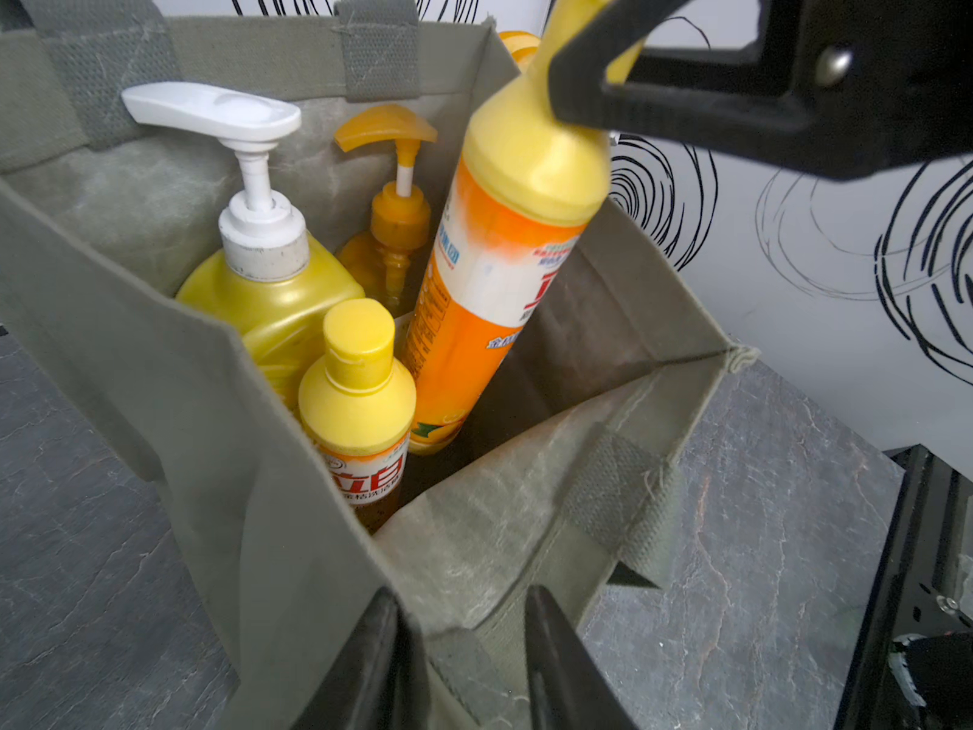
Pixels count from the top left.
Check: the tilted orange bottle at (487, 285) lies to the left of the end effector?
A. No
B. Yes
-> A
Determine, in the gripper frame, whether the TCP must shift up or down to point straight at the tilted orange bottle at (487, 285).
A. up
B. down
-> A
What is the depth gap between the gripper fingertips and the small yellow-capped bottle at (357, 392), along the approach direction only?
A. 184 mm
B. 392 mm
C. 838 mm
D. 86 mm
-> D
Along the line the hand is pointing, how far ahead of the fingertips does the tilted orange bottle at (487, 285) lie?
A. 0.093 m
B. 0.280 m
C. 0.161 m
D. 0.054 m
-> A
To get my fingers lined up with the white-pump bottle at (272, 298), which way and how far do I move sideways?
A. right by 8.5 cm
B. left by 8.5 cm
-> B
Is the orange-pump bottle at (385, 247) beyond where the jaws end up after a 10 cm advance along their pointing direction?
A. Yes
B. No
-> A
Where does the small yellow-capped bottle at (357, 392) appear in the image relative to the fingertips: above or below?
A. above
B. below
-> A
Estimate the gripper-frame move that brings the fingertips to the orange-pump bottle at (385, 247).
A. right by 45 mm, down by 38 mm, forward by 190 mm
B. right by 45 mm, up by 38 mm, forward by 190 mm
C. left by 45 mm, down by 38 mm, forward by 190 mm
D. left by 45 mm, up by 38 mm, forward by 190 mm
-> D
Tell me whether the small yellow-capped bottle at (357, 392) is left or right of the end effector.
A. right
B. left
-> B
